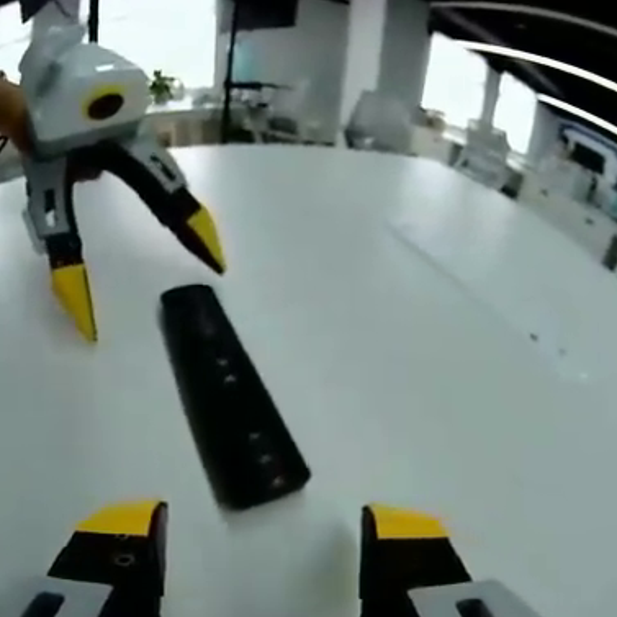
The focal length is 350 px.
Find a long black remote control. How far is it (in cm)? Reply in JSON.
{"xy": [249, 454], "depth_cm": 14.6}
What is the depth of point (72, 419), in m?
0.161
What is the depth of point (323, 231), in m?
0.346
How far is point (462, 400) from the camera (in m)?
0.188
